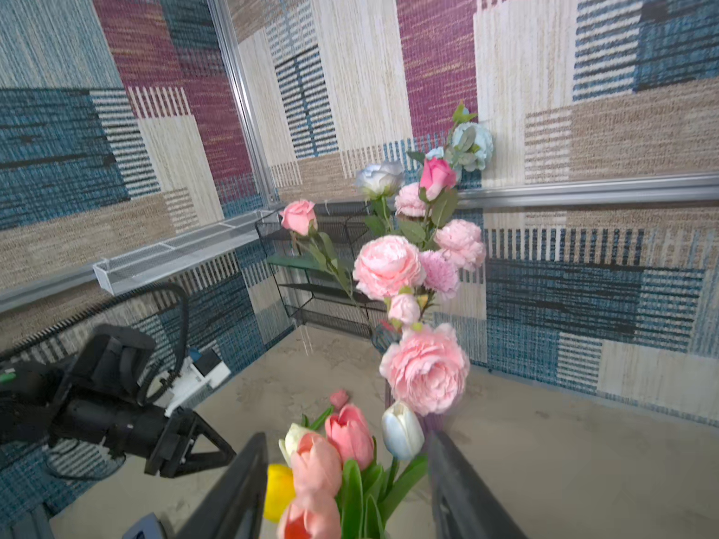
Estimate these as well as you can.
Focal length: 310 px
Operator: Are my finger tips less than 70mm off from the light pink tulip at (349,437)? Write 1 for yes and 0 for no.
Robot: 0
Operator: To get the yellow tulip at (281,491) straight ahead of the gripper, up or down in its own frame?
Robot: Down.
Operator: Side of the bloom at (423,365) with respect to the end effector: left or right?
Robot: Right.
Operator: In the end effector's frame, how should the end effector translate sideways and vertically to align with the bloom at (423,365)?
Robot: Right by 5.9cm, down by 8.8cm.
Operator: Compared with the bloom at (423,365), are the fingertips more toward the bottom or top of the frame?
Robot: Bottom.
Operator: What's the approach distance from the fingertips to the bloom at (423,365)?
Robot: 13.6cm.
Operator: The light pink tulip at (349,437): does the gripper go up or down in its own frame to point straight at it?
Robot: Down.
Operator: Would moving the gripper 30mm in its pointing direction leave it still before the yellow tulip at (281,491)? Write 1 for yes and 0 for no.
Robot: 1
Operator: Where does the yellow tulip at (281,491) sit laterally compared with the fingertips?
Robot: Left by 5.0cm.
